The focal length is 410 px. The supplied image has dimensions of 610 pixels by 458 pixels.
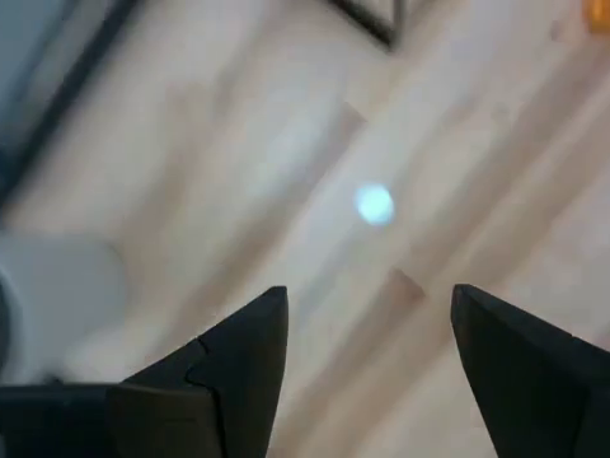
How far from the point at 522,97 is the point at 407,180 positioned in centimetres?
11.7

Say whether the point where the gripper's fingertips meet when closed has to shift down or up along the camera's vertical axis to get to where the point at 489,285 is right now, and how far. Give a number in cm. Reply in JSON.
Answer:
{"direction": "down", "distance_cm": 2.8}

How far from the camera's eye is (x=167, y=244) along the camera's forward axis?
0.389 metres

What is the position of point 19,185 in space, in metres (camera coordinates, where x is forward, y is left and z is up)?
(0.405, 0.269, 0.041)

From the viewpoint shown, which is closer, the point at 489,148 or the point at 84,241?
the point at 489,148

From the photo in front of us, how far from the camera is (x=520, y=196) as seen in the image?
33.4 cm

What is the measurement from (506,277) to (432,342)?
0.084m

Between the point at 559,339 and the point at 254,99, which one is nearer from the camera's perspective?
the point at 559,339

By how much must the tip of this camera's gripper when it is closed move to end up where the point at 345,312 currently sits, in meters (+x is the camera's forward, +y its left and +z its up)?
(0.255, -0.019, -0.054)

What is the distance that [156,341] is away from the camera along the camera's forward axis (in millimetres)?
395

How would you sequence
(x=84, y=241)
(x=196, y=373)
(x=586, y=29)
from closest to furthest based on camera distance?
(x=196, y=373)
(x=586, y=29)
(x=84, y=241)

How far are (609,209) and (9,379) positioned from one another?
1.496 feet

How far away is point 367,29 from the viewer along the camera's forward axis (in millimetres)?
349

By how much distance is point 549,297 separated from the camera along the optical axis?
1.092ft

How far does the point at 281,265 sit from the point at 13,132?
27.5cm

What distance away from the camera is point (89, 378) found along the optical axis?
0.408 metres

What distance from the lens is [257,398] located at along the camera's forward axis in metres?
0.078

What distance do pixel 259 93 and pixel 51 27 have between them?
209 mm

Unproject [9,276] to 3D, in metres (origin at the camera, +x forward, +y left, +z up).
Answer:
(0.267, 0.184, -0.030)

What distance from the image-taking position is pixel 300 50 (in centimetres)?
35.9

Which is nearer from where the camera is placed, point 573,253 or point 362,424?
point 573,253

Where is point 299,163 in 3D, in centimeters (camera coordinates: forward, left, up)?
(36.4, 0.4, 5.7)

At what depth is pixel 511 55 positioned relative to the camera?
33.0 cm

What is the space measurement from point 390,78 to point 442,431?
0.312 metres

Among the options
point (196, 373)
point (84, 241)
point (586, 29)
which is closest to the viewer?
point (196, 373)

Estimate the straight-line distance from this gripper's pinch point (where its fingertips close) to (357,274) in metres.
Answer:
0.254

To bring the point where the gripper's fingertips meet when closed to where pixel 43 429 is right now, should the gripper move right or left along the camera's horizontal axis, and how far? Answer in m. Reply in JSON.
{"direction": "left", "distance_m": 0.041}
